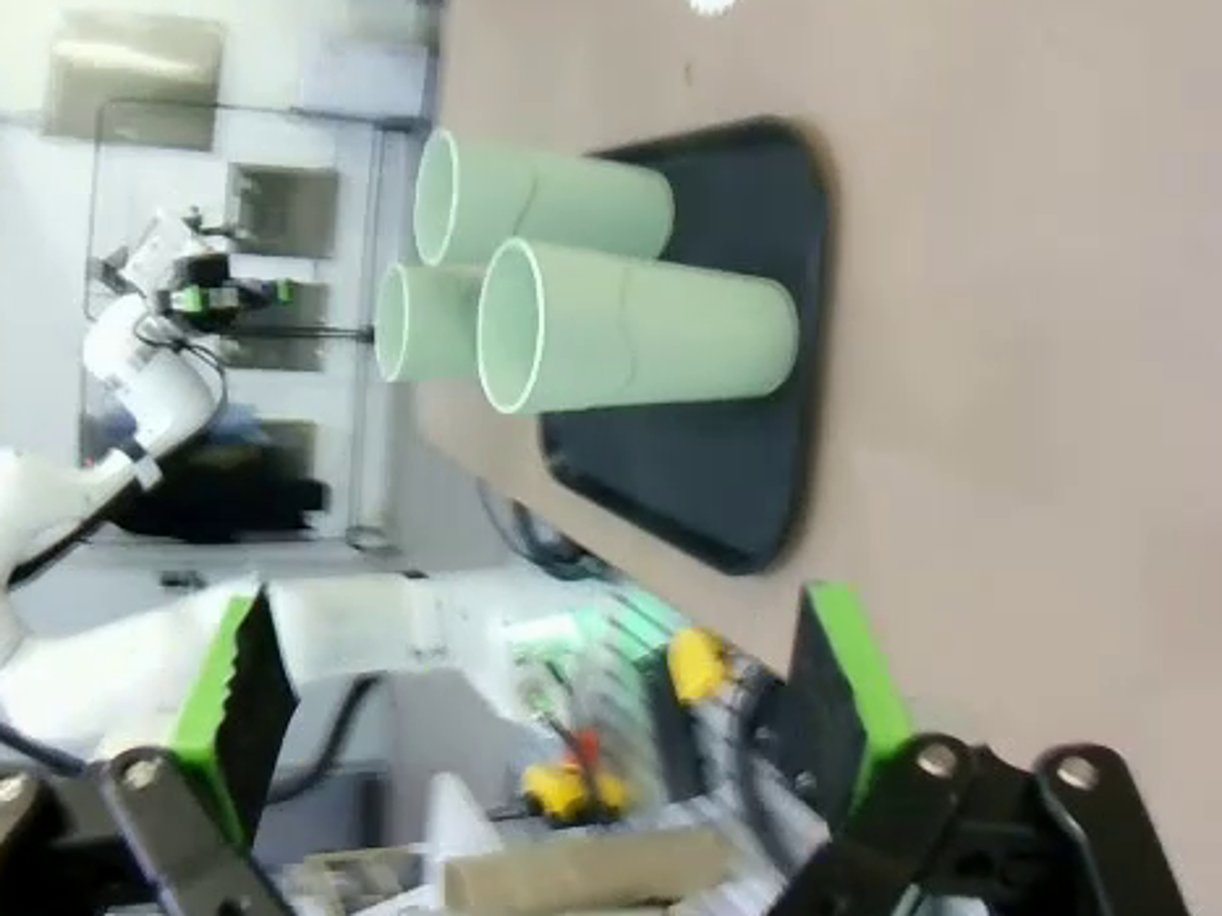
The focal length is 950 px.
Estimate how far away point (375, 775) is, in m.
4.562
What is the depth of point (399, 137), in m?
4.439
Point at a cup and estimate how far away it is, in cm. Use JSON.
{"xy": [584, 331], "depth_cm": 44.4}
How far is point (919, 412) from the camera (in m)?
0.423
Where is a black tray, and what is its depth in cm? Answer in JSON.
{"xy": [707, 475], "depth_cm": 58.2}
